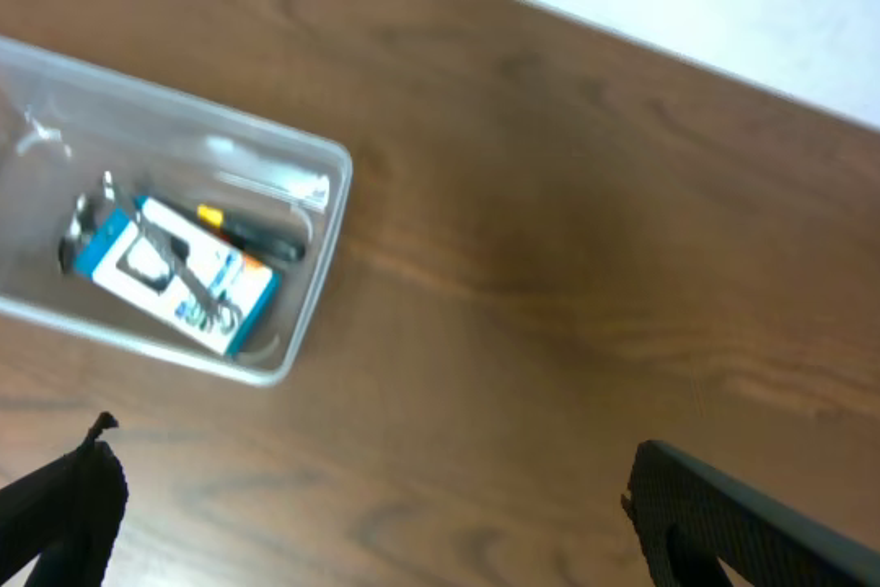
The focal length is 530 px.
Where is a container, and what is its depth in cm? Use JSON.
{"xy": [8, 121], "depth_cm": 46.4}
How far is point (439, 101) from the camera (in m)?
0.532
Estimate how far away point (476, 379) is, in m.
0.470
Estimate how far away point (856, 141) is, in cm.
58.6
